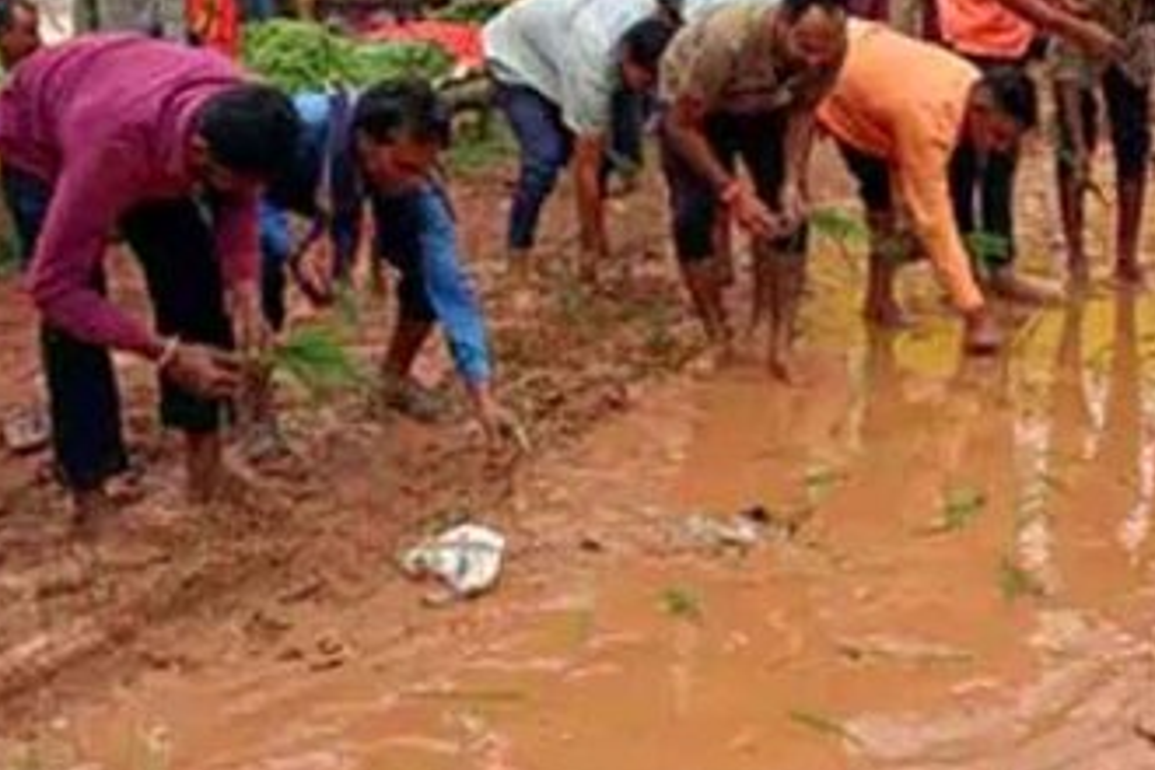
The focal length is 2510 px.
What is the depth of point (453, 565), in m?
5.42
